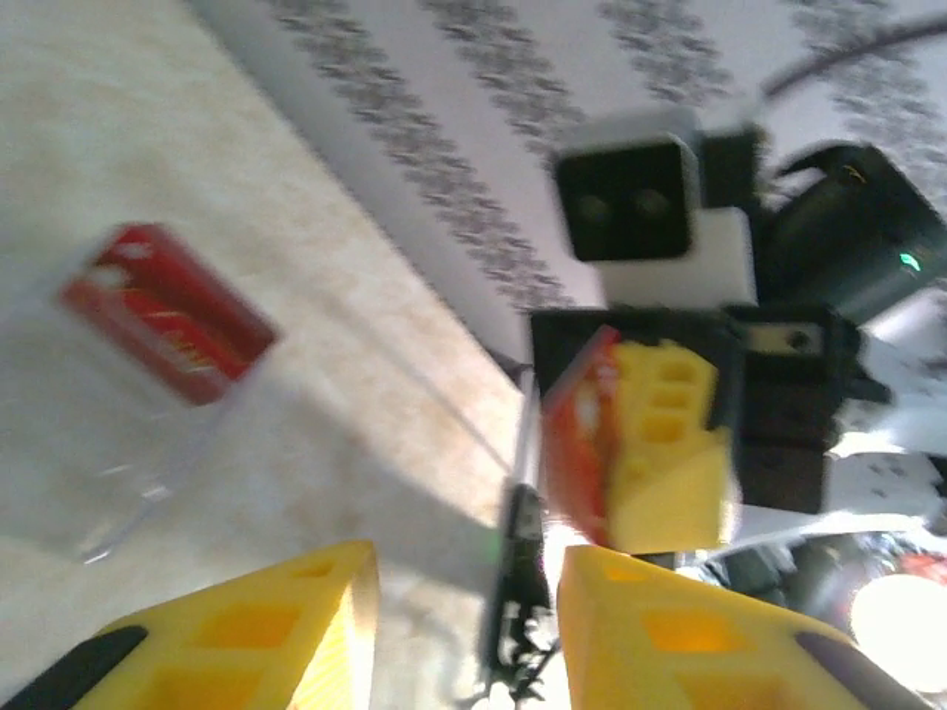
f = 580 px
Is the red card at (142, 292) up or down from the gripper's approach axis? Down.
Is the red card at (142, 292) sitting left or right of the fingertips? Left.
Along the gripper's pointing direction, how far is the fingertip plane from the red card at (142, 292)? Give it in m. Around 0.203 metres.
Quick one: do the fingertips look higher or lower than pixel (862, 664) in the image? Higher.
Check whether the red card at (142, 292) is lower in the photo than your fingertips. No.
